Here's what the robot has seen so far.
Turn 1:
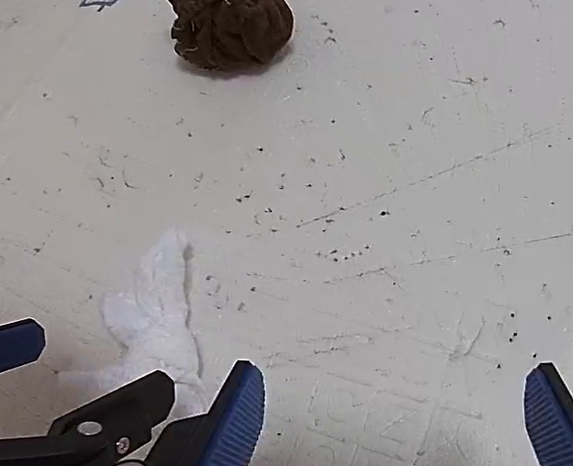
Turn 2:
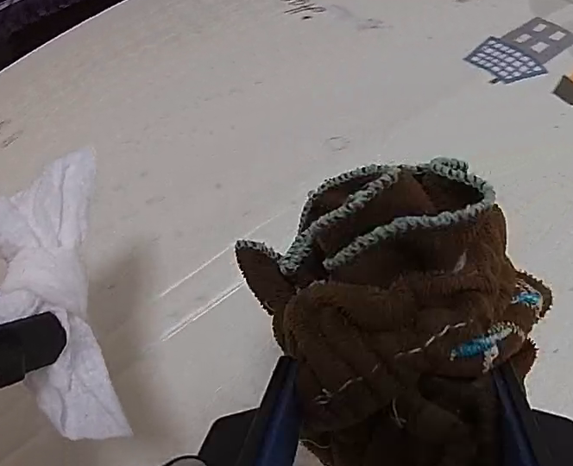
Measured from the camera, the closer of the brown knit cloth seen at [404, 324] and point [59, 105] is the brown knit cloth seen at [404, 324].
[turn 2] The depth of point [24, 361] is 0.147 metres.
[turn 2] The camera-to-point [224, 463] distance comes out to 0.087 metres.
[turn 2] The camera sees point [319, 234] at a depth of 0.125 metres.
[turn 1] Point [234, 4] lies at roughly 0.285 metres from the camera.
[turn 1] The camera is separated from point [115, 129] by 0.322 metres.
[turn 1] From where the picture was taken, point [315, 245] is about 0.251 metres away.
